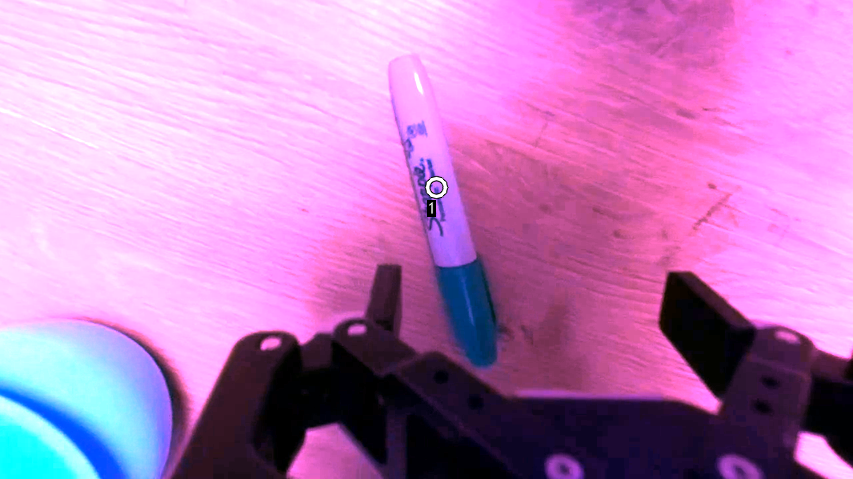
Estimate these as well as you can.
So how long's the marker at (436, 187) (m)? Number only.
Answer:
0.141
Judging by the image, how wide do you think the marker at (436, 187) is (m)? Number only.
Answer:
0.019
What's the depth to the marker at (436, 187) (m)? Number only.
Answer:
0.207
